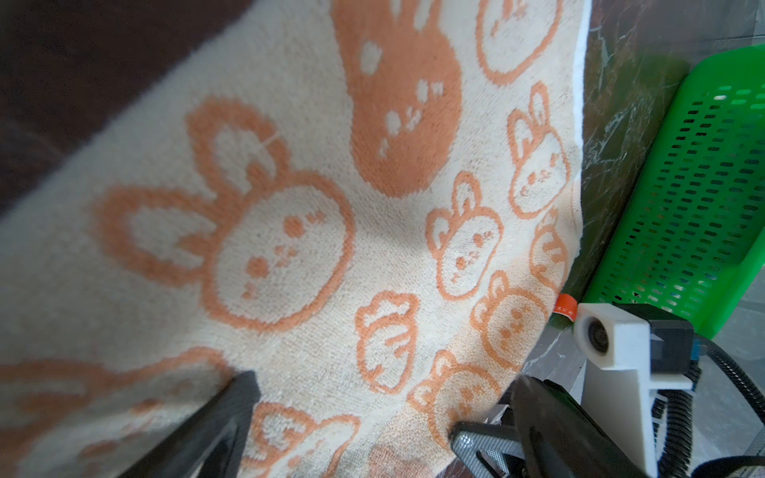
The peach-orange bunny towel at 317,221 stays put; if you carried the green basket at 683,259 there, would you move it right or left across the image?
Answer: Left
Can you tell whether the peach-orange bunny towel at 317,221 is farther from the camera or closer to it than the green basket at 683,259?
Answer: Closer
